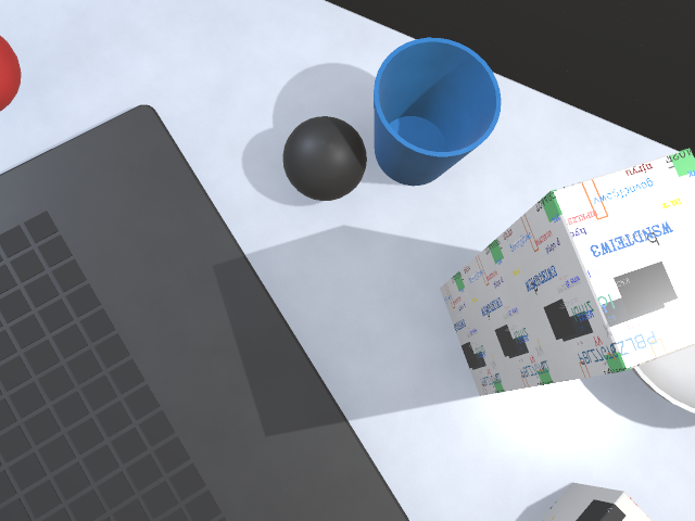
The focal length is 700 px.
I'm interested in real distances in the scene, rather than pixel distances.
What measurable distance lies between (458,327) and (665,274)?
0.20m

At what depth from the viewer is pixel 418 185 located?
506 mm

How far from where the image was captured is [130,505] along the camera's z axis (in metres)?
0.43

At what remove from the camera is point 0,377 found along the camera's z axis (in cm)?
43.8

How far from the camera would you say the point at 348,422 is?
45.4cm

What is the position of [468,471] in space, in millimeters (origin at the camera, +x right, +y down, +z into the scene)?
(80, 140, 465)

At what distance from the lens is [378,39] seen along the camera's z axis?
534 millimetres

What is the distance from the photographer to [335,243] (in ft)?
1.62

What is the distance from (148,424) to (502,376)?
0.22m

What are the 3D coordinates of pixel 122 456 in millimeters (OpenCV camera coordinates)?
(-138, 120, 434)

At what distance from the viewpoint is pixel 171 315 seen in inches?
18.03

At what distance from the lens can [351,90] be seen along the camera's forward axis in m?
0.52

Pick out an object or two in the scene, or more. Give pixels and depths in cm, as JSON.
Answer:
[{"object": "box", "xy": [602, 280], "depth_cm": 28.4}, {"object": "ball", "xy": [325, 159], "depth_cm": 44.8}, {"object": "cup", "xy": [431, 109], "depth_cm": 50.4}]

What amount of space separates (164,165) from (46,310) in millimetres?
121

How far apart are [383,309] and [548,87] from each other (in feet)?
2.06
